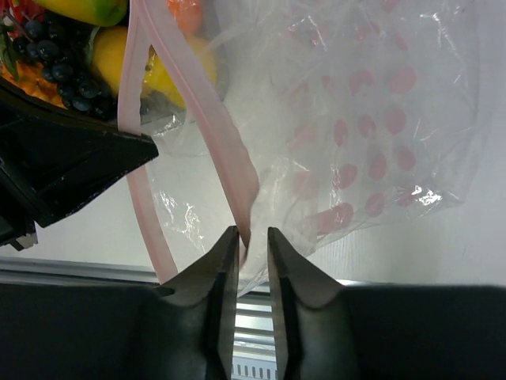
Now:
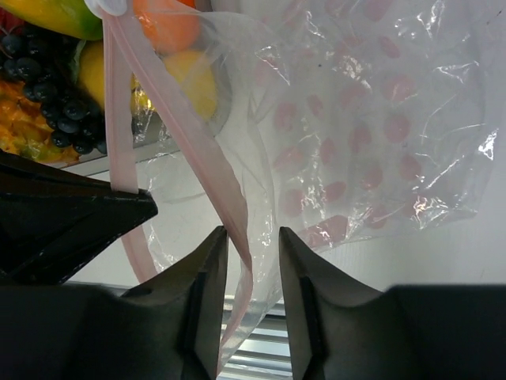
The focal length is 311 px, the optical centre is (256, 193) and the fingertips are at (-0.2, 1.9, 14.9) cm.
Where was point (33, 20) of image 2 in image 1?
[53, 7]
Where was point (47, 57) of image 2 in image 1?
[65, 41]
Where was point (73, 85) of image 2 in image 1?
[86, 68]
